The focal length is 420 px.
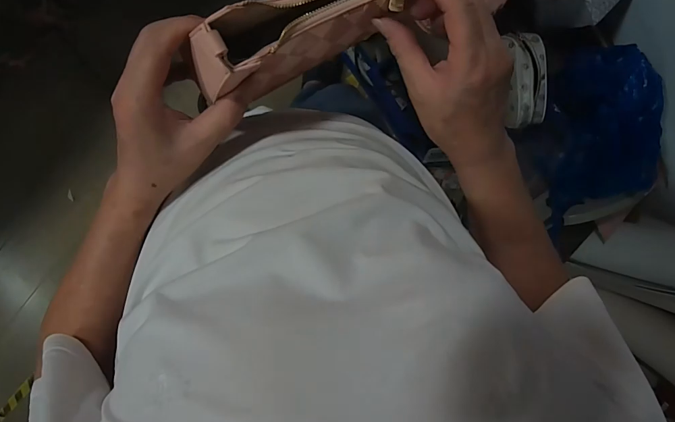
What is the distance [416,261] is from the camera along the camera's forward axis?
0.748 ft

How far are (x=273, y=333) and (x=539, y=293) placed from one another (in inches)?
10.28

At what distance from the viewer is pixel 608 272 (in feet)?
3.640

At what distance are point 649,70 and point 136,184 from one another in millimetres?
975

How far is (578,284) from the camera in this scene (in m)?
0.302

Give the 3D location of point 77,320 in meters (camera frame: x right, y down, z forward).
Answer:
(-0.209, 0.089, 0.279)

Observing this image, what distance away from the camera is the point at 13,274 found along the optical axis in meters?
1.226

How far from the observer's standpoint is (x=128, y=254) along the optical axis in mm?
295

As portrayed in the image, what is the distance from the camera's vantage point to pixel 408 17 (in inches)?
10.75

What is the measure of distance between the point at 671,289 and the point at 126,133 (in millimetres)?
1505

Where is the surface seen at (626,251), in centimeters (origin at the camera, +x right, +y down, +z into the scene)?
(91.9, 12.6, 107.8)

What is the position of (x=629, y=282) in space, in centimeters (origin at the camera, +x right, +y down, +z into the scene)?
(94.6, 22.8, 108.3)

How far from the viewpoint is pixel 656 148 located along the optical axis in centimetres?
76.9

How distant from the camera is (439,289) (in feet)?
0.692

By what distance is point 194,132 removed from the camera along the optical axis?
0.867ft
